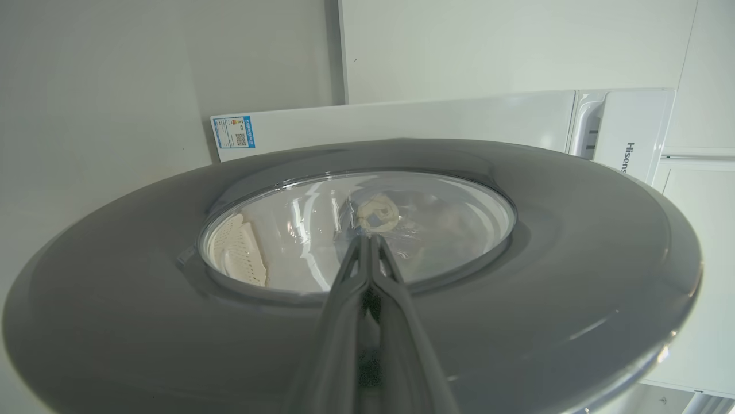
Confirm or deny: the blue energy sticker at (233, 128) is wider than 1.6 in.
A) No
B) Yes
B
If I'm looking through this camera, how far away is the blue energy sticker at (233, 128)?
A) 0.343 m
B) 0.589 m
B
